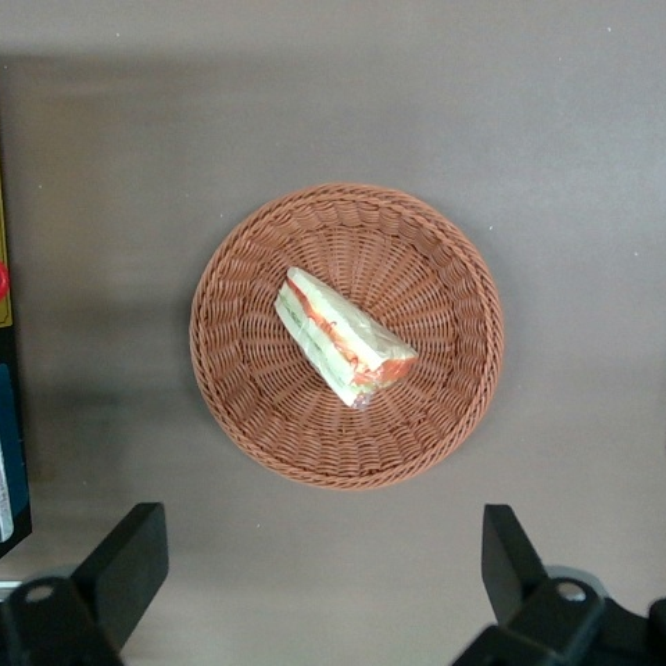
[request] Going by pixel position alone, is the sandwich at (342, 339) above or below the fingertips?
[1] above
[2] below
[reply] [1]
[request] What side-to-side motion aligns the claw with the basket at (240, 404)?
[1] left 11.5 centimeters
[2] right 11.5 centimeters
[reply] [1]
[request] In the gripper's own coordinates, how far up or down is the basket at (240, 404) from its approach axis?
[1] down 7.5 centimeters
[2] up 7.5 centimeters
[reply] [1]
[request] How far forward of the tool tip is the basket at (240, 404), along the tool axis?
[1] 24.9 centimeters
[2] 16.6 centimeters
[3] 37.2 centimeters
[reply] [3]
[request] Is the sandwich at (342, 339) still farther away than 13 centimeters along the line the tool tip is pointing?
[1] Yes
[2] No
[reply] [1]
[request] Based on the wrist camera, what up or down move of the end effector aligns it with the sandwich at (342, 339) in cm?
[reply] up 0.5 centimeters
